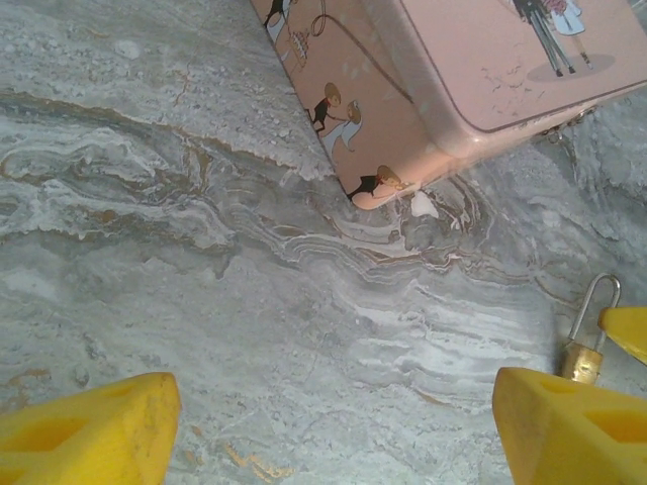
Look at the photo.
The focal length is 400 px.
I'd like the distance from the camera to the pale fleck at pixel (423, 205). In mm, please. approximately 248 mm
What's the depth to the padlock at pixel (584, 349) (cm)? approximately 26.7 cm
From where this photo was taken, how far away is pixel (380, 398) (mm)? approximately 197 mm
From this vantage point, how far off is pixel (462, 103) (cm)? approximately 15.4 cm
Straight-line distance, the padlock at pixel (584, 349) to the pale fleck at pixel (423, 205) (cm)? approximately 15.1 cm
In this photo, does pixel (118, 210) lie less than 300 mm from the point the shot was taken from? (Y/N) Y
